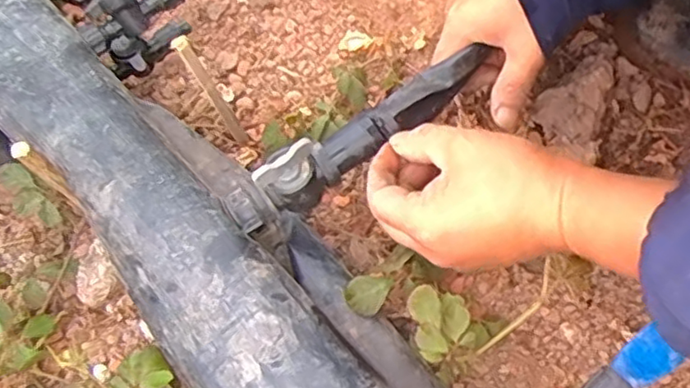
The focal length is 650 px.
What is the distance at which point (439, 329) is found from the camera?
0.342 metres

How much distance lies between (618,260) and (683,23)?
0.259 metres

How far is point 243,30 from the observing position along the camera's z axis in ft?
1.968

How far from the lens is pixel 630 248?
11.88 inches

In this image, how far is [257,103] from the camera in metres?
0.543

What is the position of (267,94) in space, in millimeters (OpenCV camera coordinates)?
(-65, -83, 543)

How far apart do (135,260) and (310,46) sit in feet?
0.843

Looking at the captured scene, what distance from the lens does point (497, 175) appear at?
0.343 metres

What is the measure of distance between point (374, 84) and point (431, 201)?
196 millimetres

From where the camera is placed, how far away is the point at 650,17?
478mm

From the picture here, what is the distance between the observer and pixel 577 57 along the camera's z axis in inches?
19.60

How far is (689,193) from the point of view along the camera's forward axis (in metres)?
0.267

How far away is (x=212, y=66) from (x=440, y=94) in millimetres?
232

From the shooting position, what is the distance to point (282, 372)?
13.22 inches

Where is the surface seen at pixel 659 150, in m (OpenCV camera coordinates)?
(0.234, -0.032, 0.481)

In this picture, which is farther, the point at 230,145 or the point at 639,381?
the point at 230,145

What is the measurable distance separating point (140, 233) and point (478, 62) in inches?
9.65

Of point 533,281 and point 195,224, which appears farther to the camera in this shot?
point 533,281

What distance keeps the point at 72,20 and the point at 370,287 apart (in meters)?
0.419

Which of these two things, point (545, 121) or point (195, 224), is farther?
point (545, 121)

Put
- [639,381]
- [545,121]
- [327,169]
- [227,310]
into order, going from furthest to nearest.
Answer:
1. [545,121]
2. [327,169]
3. [227,310]
4. [639,381]

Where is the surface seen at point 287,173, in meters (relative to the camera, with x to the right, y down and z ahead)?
(-0.036, -0.013, 0.400)

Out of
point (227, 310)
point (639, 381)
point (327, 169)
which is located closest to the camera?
point (639, 381)
